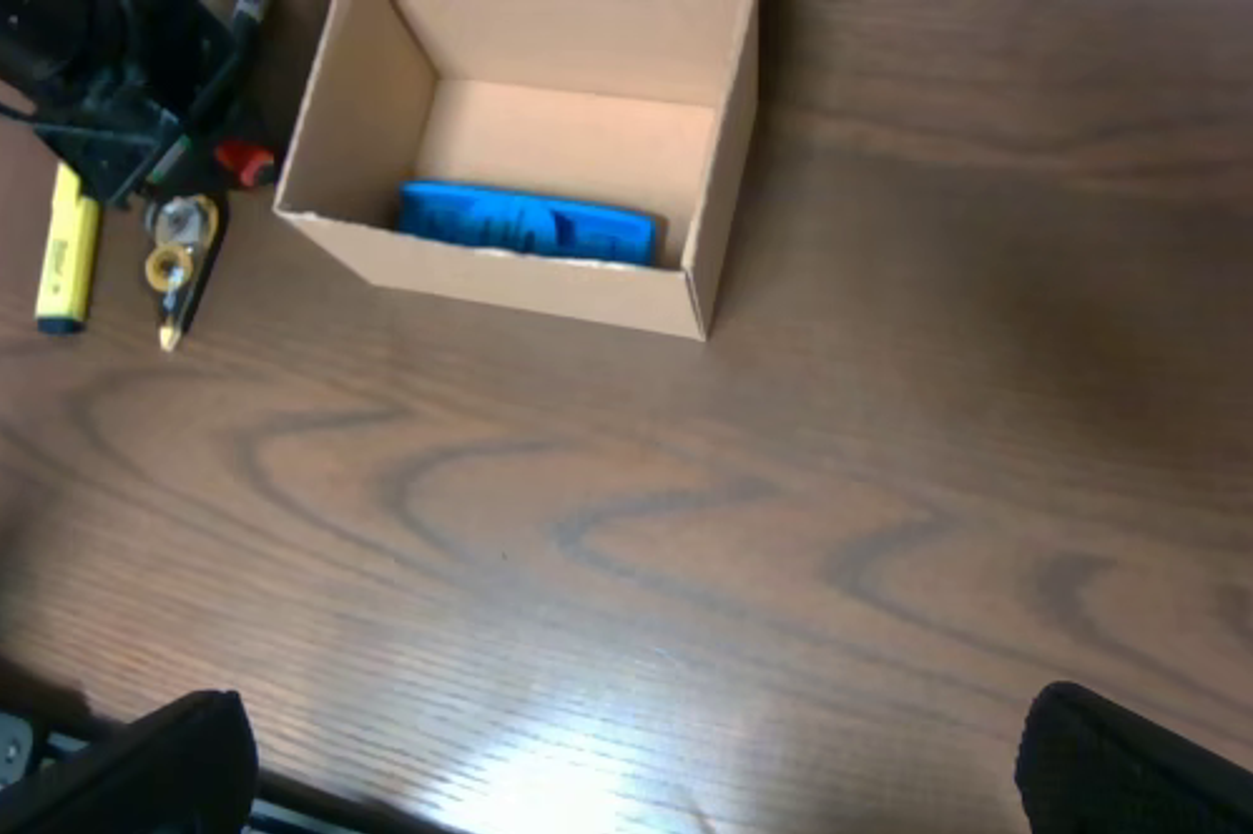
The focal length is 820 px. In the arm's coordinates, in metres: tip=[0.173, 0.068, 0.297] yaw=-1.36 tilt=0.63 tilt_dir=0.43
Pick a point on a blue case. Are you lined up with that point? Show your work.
Blue case: pixel (465, 214)
Where the gripper would land, going straight down: (732, 635)
Error right in the picture ≈ -0.132 m
Error up in the picture ≈ 0.213 m
Picture right, in the arm's axes = (cos(yaw), sin(yaw)) = (cos(-1.36), sin(-1.36)) = (0.209, -0.978)
Picture up, in the arm's axes = (-sin(yaw), cos(yaw)) = (0.978, 0.209)
Move = error right × picture right + error up × picture up = -0.132 × (0.209, -0.978) + 0.213 × (0.978, 0.209) = (0.181, 0.174) m
New position = tip + move = (0.173, 0.068) + (0.181, 0.174) = (0.354, 0.242) m
Length of the move = √(0.181² + 0.174²) = 0.251 m
Lined up (within 0.02 m)? 0.251 ≥ 0.02, so no
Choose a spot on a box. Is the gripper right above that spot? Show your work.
Box: pixel (571, 99)
Where the gripper would land, going straight down: (732, 635)
Error right in the picture ≈ -0.084 m
Error up in the picture ≈ 0.292 m
Picture right, in the arm's axes = (cos(yaw), sin(yaw)) = (cos(-1.36), sin(-1.36)) = (0.209, -0.978)
Picture up, in the arm's axes = (-sin(yaw), cos(yaw)) = (0.978, 0.209)
Move = error right × picture right + error up × picture up = -0.084 × (0.209, -0.978) + 0.292 × (0.978, 0.209) = (0.268, 0.143) m
New position = tip + move = (0.173, 0.068) + (0.268, 0.143) = (0.441, 0.211) m
Length of the move = √(0.268² + 0.143²) = 0.304 m
Lined up (within 0.02 m)? 0.304 ≥ 0.02, so no
